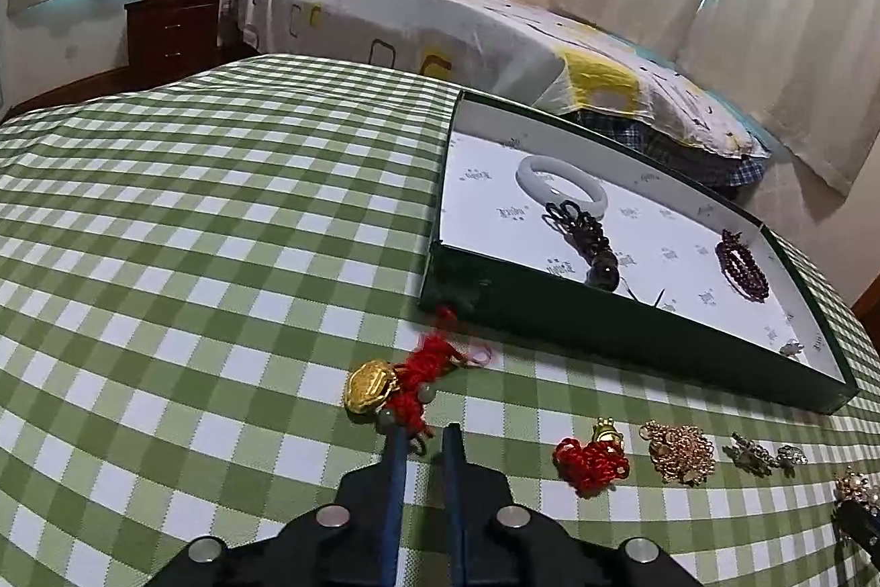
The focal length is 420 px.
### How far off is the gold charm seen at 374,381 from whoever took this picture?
Estimated at 5.3 inches.

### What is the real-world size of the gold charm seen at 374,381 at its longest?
About 0.8 inches.

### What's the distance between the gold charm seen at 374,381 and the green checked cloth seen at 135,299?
My estimate is 4.2 inches.

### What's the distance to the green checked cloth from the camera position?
5.5 inches.

